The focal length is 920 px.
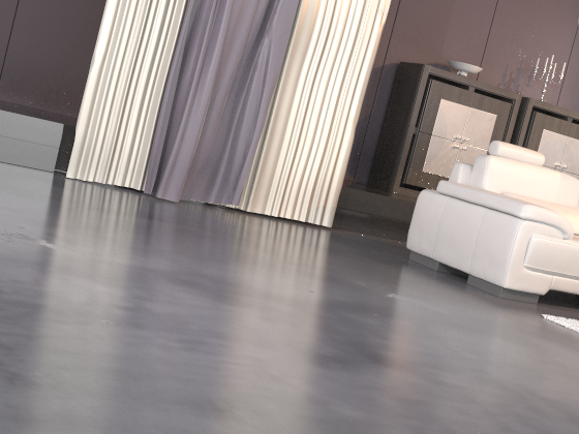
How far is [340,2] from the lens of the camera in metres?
6.00

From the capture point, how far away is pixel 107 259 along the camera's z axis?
3.25m

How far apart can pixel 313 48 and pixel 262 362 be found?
12.6 ft

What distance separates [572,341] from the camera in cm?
412

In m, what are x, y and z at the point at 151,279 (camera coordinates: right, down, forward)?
(-0.47, 0.21, 3.11)

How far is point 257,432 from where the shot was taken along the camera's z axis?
6.17 ft

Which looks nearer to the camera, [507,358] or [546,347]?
[507,358]

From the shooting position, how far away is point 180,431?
1.77m

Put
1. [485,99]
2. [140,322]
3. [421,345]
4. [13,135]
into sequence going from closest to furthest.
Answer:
[140,322]
[421,345]
[13,135]
[485,99]

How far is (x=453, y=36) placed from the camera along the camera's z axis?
789cm

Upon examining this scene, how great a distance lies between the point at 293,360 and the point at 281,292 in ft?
3.15

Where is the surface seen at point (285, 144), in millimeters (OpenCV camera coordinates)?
(-24, -481, 6020)

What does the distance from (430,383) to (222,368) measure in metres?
0.70

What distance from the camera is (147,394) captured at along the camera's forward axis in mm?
1937

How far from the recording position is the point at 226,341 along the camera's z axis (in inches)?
100

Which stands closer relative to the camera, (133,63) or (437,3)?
(133,63)

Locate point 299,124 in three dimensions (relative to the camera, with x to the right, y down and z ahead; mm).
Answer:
(65, -612, 6024)

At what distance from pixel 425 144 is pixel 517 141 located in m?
1.00

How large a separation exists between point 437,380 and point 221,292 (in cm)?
85

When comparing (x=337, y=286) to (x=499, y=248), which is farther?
(x=499, y=248)

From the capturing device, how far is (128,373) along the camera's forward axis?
6.70 feet

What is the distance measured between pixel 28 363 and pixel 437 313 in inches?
91.6

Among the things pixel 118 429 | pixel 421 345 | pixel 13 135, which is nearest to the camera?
pixel 118 429
